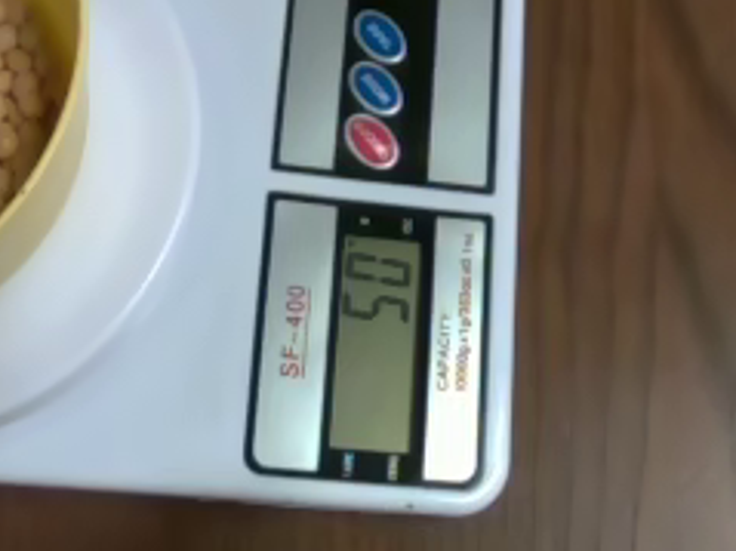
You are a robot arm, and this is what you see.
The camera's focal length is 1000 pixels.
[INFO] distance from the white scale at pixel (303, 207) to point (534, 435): 81 mm.
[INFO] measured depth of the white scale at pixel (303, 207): 246 mm.
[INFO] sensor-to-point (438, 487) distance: 231 mm.
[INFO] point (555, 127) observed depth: 275 mm.
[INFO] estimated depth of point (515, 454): 250 mm.
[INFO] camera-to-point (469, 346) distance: 241 mm.
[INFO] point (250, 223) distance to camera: 243 mm.
